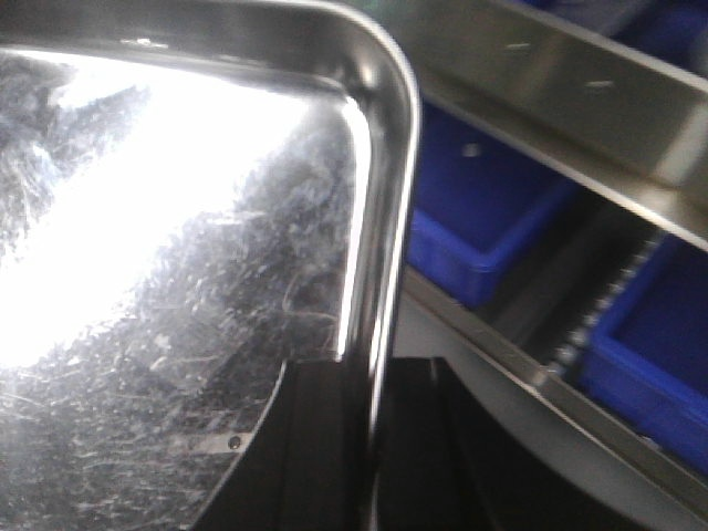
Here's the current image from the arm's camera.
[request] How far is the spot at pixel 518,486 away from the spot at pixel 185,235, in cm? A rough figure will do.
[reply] Estimated: 12 centimetres.
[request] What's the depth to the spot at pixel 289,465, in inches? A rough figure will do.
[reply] That's 3 inches.
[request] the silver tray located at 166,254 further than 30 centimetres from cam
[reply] no
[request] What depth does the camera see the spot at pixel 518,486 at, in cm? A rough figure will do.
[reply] The camera is 7 centimetres from the spot at pixel 518,486.
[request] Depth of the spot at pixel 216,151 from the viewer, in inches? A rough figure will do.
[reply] 6 inches.
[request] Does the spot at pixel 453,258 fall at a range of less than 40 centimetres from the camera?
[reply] no
